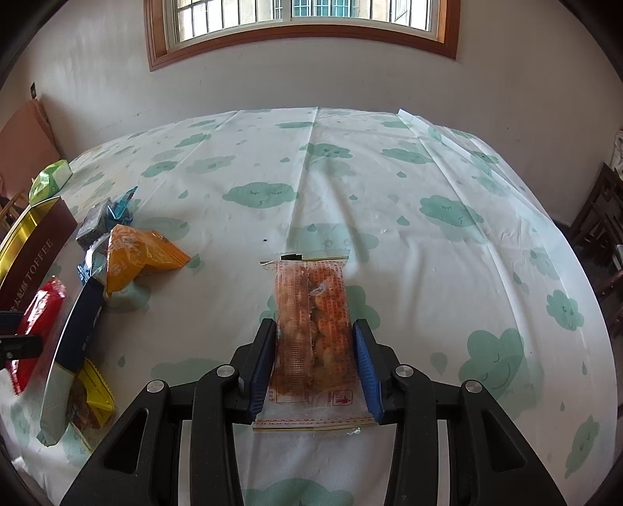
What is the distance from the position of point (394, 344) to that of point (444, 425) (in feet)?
0.186

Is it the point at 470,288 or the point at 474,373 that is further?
the point at 470,288

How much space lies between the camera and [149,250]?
0.143m

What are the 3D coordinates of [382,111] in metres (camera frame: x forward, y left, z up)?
(0.919, -0.326, 0.710)

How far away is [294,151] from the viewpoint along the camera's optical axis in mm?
275

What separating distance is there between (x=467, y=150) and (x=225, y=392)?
0.386 m

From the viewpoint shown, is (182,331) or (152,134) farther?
(152,134)

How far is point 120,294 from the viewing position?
142 millimetres

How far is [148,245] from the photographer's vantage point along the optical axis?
14.5 centimetres

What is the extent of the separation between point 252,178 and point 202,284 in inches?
5.32

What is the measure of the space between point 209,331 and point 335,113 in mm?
447

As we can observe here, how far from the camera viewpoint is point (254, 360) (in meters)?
0.082

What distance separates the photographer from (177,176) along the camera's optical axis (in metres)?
0.252

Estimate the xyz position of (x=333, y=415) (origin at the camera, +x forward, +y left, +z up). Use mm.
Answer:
(98, -10, -72)

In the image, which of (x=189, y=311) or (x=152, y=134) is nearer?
(x=189, y=311)

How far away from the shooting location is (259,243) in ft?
0.568

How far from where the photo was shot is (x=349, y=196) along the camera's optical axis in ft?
0.690

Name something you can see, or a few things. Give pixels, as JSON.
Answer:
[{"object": "yellow packet", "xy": [90, 401]}]
